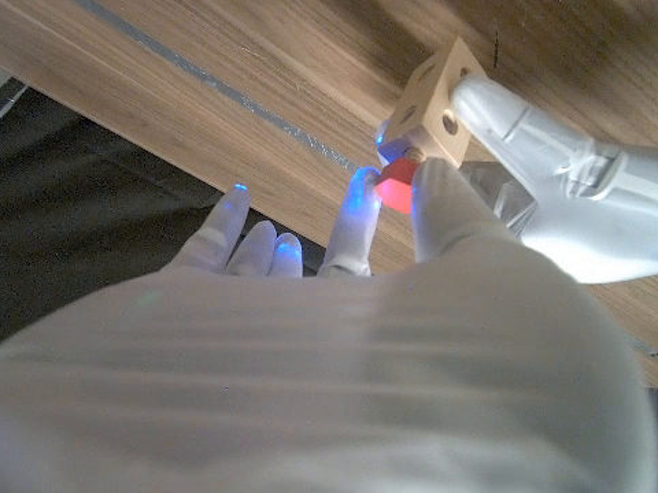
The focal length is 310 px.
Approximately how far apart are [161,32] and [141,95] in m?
0.123

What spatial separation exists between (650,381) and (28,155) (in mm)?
1269

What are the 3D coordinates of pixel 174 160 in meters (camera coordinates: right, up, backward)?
(-0.275, 0.140, -0.526)

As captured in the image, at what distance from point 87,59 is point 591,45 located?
0.525 m

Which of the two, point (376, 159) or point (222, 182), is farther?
point (222, 182)

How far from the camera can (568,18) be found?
22.6 centimetres

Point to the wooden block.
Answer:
(446, 99)

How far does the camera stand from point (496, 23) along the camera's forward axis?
237 millimetres

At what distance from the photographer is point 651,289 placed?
17.77 inches

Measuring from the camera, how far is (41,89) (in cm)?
46.0

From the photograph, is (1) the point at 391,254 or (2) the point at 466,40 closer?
(2) the point at 466,40

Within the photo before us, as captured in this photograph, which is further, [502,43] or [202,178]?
[202,178]

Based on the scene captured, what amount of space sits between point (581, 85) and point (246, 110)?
320mm

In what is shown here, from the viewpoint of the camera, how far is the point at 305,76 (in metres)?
0.314

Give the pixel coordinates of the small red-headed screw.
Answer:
[400, 181]

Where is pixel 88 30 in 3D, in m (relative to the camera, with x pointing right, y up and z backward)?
(-0.280, 0.231, -0.338)

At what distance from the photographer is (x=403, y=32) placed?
257 mm

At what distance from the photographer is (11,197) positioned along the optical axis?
0.444m

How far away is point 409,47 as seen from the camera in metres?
0.266
